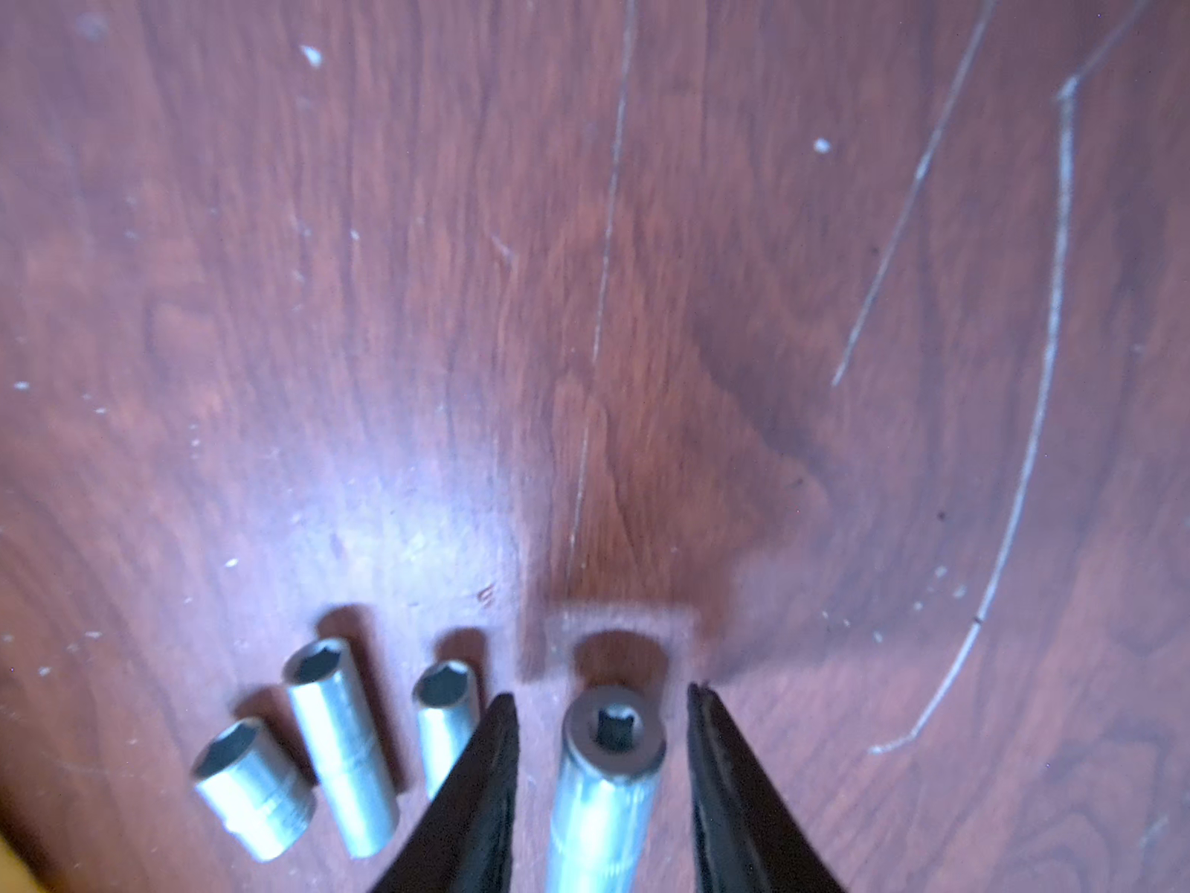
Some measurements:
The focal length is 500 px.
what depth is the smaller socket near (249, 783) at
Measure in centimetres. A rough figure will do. 10 cm.
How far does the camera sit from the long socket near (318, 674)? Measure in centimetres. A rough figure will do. 9 cm.
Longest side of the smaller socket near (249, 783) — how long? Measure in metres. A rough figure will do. 0.03 m.
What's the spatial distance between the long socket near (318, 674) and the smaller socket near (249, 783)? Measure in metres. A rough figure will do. 0.03 m.
